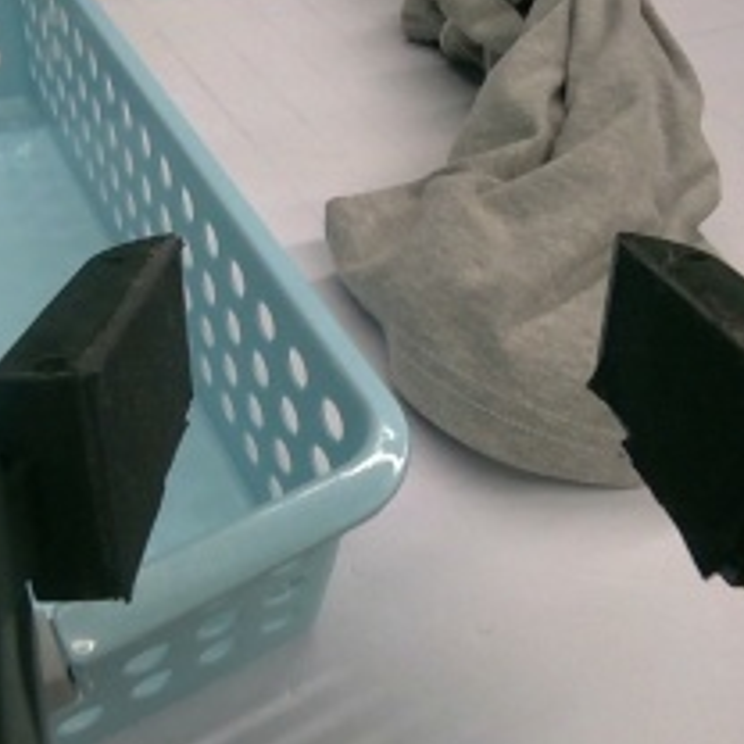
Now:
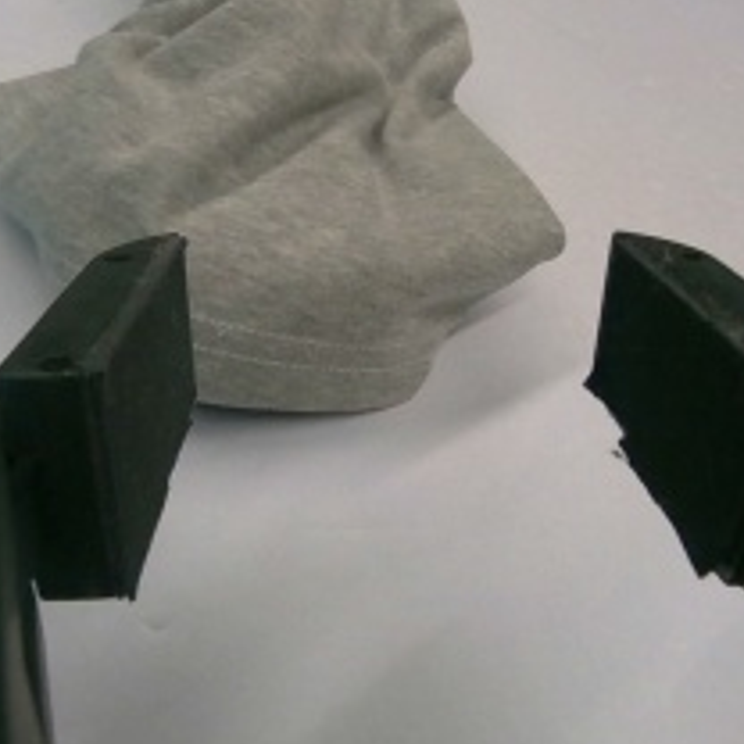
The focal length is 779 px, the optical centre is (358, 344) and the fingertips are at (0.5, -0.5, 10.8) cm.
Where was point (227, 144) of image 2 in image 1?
[556, 275]
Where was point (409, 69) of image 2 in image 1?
[673, 207]
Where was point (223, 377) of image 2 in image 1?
[536, 450]
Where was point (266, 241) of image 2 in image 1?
[582, 352]
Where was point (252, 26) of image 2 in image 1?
[574, 182]
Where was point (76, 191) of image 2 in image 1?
[438, 298]
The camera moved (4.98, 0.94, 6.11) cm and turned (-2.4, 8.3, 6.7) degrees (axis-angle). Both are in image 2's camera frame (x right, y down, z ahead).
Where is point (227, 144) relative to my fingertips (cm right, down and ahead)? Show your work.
In image 1: (556, 275)
Lens distortion: small
Corrected for the turn = (556, 275) rotated by (2.4, -8.3, -6.7) degrees = (429, 228)
Parallax in x = 429 - 227 = 202 px
Pixels from centre = 429 - 358 = 71 px
Depth = (focal length · move right - pixels from centre · move ahead) / parallax = (779 · 4.98 - 71 · 6.11) / 202 = (3879.42 - 433.81) / 202 = 3445.61 / 202 = 17.1 cm
Right of the camera = (x - centre x) · depth / focal length = (227 - 358) · 17.1 / 779 = -2.9 cm
Down from the camera = (y - centre y) · depth / focal length = (144 - 344) · 17.1 / 779 = -4.4 cm
Offset = (right, down, depth) - fingertips = (-2.9, -4.4, 17.1) - (0.5, -0.5, 10.8) = (-3.4, -3.9, 6.3) cm
Would closing now pinch that exact spot? no
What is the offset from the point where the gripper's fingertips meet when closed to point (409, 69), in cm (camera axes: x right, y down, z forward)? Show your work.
In image 1: (673, 207)
Lens distortion: small
Corrected for the turn = (673, 207) rotated by (2.4, -8.3, -6.7) degrees = (532, 152)
Parallax in x = 532 - 409 = 123 px
Pixels from centre = 532 - 358 = 174 px
Depth = (focal length · move right - pixels from centre · move ahead) / parallax = (779 · 4.98 - 174 · 6.11) / 123 = (3879.42 - 1063.14) / 123 = 2816.28 / 123 = 22.9 cm
Right of the camera = (x - centre x) · depth / focal length = (409 - 358) · 22.9 / 779 = 1.5 cm
Down from the camera = (y - centre y) · depth / focal length = (69 - 344) · 22.9 / 779 = -8.1 cm
Offset = (right, down, depth) - fingertips = (1.5, -8.1, 22.9) - (0.5, -0.5, 10.8) = (1.0, -7.6, 12.1) cm
Would closing now pinch that exact spot? no
